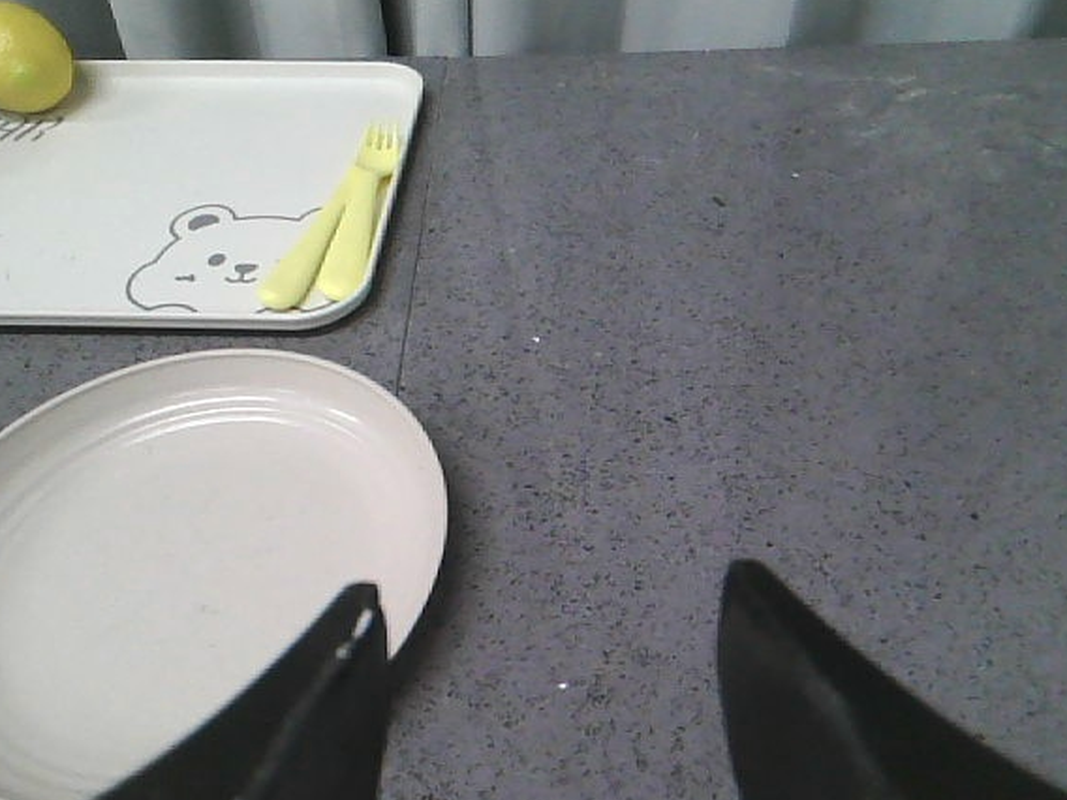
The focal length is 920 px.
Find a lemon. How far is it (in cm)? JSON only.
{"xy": [10, 53], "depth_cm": 56.3}
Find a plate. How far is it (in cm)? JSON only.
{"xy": [164, 523], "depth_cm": 37.0}
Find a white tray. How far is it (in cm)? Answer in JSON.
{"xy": [119, 207], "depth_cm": 52.8}
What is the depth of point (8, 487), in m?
0.371
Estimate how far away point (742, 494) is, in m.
0.376
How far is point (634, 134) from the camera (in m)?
0.579
